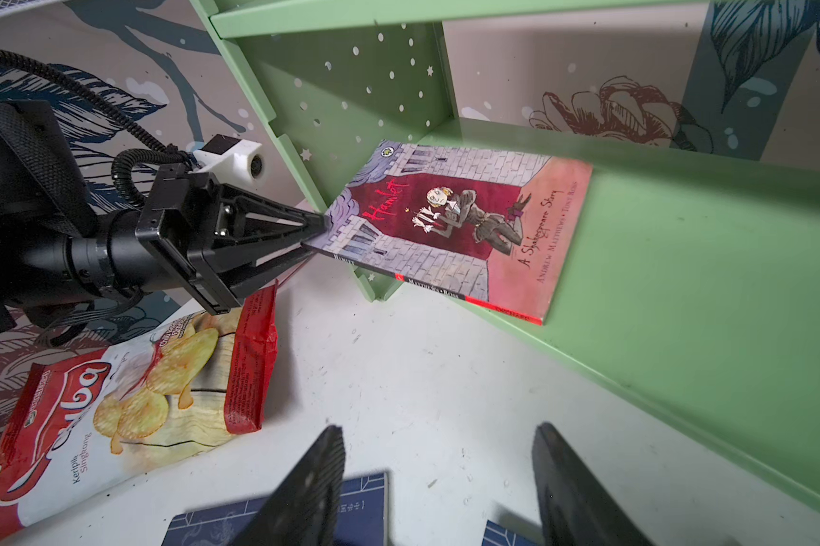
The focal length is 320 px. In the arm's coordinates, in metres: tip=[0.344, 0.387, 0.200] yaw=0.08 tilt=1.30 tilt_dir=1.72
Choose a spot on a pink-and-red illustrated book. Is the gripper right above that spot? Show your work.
Pink-and-red illustrated book: at (459, 227)
Spot straight below the gripper: (472, 497)
Gap right in the picture ≈ 0.003 m
Gap up in the picture ≈ 0.149 m
Picture right, in the arm's axes = (cos(yaw), sin(yaw)) = (cos(0.08), sin(0.08)) = (0.997, 0.080)
Picture up, in the arm's axes = (-sin(yaw), cos(yaw)) = (-0.080, 0.997)
Move = gap right × picture right + gap up × picture up = 0.003 × (0.997, 0.080) + 0.149 × (-0.080, 0.997) = (-0.009, 0.149) m
Target = tip + move = (0.344, 0.387) + (-0.009, 0.149) = (0.335, 0.536) m
Distance to move = √((-0.009)² + 0.149²) = 0.149 m
Lined up (within 0.02 m)? 0.149 ≥ 0.02, so no
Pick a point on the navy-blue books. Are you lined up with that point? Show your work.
Navy-blue books: at (364, 504)
Spot straight below the gripper: (472, 497)
Gap right in the picture ≈ -0.098 m
Gap up in the picture ≈ 0.024 m (measured parallel to the ground, though from here the point appears below the landing spot)
Picture right, in the arm's axes = (cos(yaw), sin(yaw)) = (cos(0.08), sin(0.08)) = (0.997, 0.080)
Picture up, in the arm's axes = (-sin(yaw), cos(yaw)) = (-0.080, 0.997)
Move = gap right × picture right + gap up × picture up = -0.098 × (0.997, 0.080) + 0.024 × (-0.080, 0.997) = (-0.100, 0.016) m
Target = tip + move = (0.344, 0.387) + (-0.100, 0.016) = (0.244, 0.403) m
Distance to move = √((-0.100)² + 0.016²) = 0.101 m
Lined up (within 0.02 m)? 0.101 ≥ 0.02, so no
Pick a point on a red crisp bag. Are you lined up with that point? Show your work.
Red crisp bag: at (131, 399)
Spot straight below the gripper: (472, 497)
Gap right in the picture ≈ -0.323 m
Gap up in the picture ≈ 0.096 m
Picture right, in the arm's axes = (cos(yaw), sin(yaw)) = (cos(0.08), sin(0.08)) = (0.997, 0.080)
Picture up, in the arm's axes = (-sin(yaw), cos(yaw)) = (-0.080, 0.997)
Move = gap right × picture right + gap up × picture up = -0.323 × (0.997, 0.080) + 0.096 × (-0.080, 0.997) = (-0.330, 0.070) m
Target = tip + move = (0.344, 0.387) + (-0.330, 0.070) = (0.014, 0.457) m
Distance to move = √((-0.330)² + 0.070²) = 0.337 m
Lined up (within 0.02 m)? 0.337 ≥ 0.02, so no
